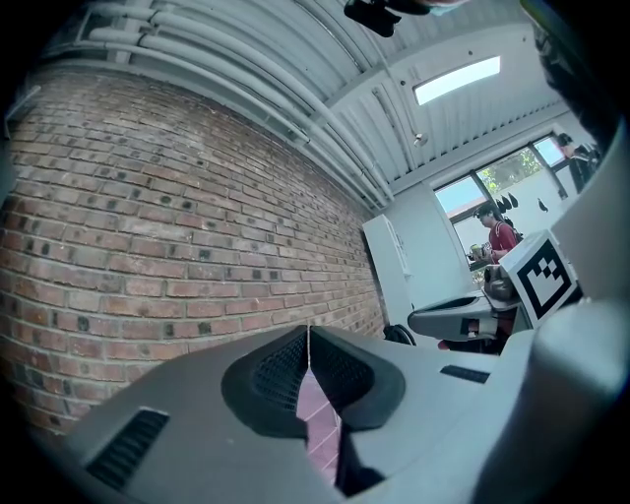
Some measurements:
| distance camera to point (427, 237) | 214.0 cm |
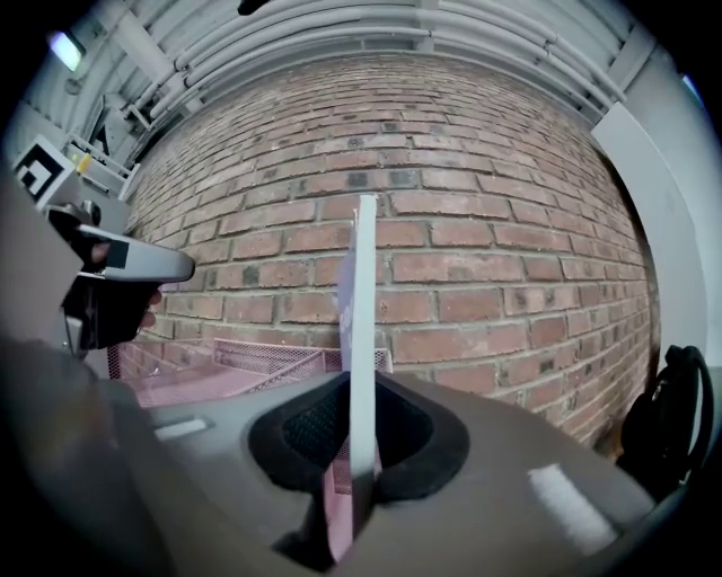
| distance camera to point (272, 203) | 30.0 cm |
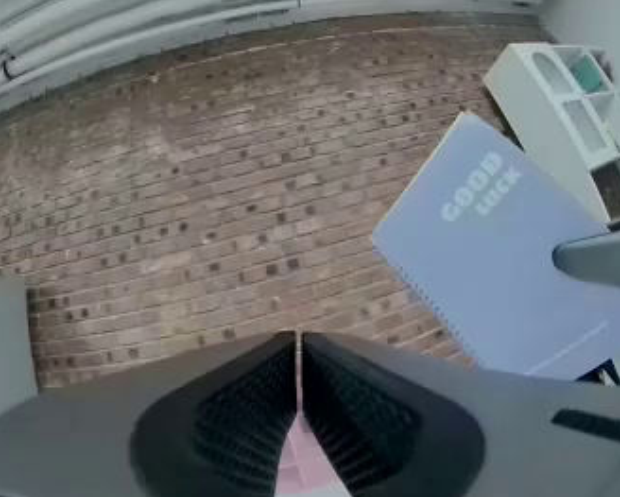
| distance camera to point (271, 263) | 102.8 cm |
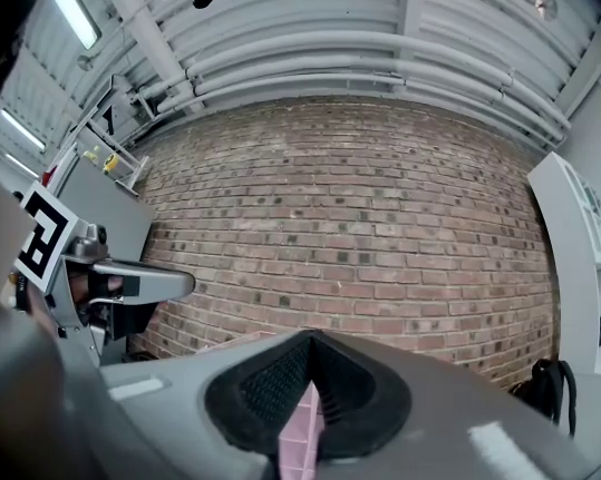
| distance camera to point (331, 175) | 74.6 cm |
